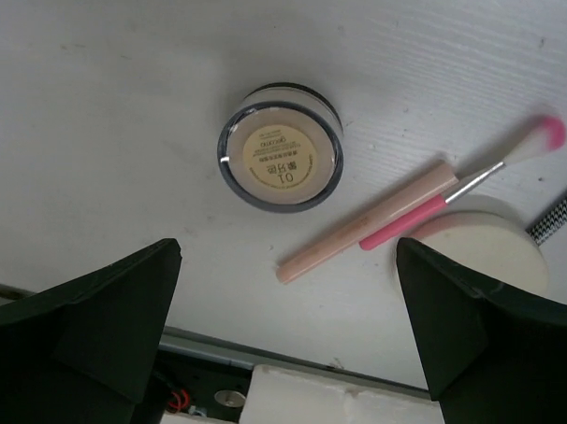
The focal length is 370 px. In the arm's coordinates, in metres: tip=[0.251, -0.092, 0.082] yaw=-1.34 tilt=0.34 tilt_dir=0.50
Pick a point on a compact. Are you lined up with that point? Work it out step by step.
Compact: pixel (281, 148)
Going straight down, the gripper lands at: (296, 189)
Gap right in the image ≈ -0.007 m
Gap up in the image ≈ 0.023 m
Image right, in the arm's axes = (cos(yaw), sin(yaw)) = (cos(-1.34), sin(-1.34)) = (0.229, -0.973)
Image up, in the arm's axes = (-sin(yaw), cos(yaw)) = (0.973, 0.229)
Move = gap right × image right + gap up × image up = -0.007 × (0.229, -0.973) + 0.023 × (0.973, 0.229) = (0.021, 0.012) m
Target = tip + move = (0.251, -0.092) + (0.021, 0.012) = (0.272, -0.080) m
Length of the move = √(0.021² + 0.012²) = 0.024 m
Lined up (within 0.02 m)? 0.024 ≥ 0.02, so no
